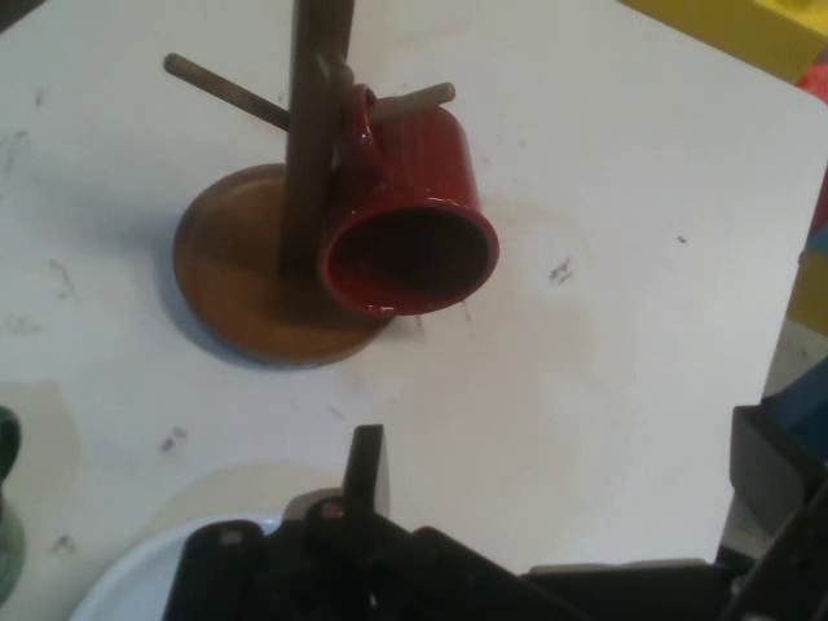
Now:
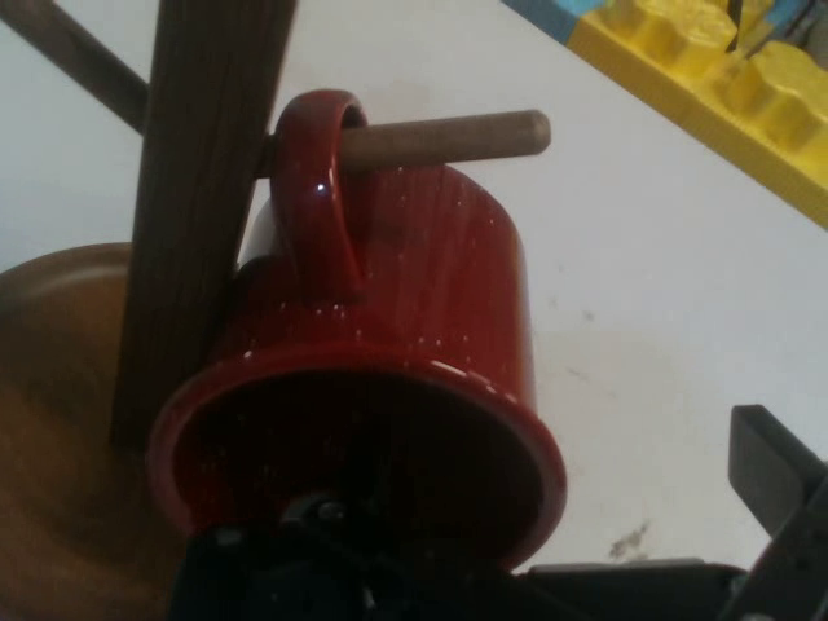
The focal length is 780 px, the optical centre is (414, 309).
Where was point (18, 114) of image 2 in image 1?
[147, 92]
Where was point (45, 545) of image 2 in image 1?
[264, 321]
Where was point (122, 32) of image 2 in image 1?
[182, 14]
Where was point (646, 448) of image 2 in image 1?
[567, 217]
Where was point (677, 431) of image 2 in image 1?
[586, 203]
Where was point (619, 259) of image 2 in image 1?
[542, 96]
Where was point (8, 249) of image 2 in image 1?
[179, 179]
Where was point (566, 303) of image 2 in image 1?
[509, 137]
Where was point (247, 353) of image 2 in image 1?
[349, 211]
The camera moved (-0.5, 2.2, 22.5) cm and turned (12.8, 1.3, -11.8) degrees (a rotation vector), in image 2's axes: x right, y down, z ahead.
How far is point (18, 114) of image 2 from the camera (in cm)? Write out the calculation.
Match in image 1: (147, 92)
Lens distortion: small
Corrected for the turn = (147, 92) rotated by (-12.8, -1.3, 11.8) degrees = (170, 220)
Shift in x = 170 - 18 = 152 px
Pixels from centre = 170 - 414 = -244 px
Depth = (focal length * move right - pixels from centre * move ahead) / shift = (780 * (-0.5) - (-244) * 22.5) / 152 = (-390 - (-5490)) / 152 = 5100 / 152 = 33.6 cm
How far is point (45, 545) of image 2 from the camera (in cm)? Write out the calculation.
Match in image 1: (264, 321)
Lens distortion: small
Corrected for the turn = (264, 321) rotated by (-12.8, -1.3, 11.8) degrees = (224, 464)
Shift in x = 224 - 45 = 179 px
Pixels from centre = 224 - 414 = -190 px
Depth = (focal length * move right - pixels from centre * move ahead) / shift = (780 * (-0.5) - (-190) * 22.5) / 179 = (-390 - (-4275)) / 179 = 3885 / 179 = 21.7 cm
